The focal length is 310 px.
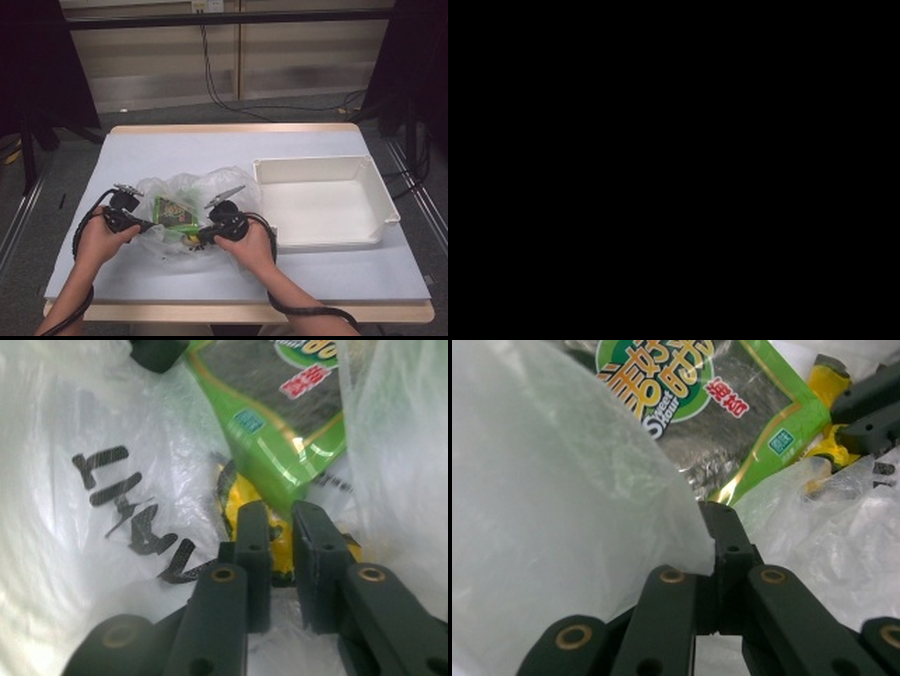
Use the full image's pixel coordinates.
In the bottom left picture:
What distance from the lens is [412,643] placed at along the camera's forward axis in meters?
0.047

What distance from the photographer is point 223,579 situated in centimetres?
6.6

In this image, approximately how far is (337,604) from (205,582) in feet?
0.107

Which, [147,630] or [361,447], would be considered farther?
[361,447]

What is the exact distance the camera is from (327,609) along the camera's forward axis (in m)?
0.073

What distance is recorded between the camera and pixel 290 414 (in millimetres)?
129

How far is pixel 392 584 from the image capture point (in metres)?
0.062

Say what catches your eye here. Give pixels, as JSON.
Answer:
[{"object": "yellow packet", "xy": [235, 499]}]

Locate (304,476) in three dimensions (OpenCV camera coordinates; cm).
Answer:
(2.8, -1.1, 10.3)

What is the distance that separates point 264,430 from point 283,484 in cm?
3.2

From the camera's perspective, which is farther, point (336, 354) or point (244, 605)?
point (336, 354)

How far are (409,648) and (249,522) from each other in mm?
51

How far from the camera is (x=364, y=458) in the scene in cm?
12.4

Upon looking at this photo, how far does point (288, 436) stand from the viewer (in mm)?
120

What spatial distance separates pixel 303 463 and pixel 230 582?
2.25 inches

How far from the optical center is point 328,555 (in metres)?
0.070

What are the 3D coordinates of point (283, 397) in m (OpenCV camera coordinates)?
(0.027, -0.049, 0.134)

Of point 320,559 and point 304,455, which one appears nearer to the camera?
point 320,559
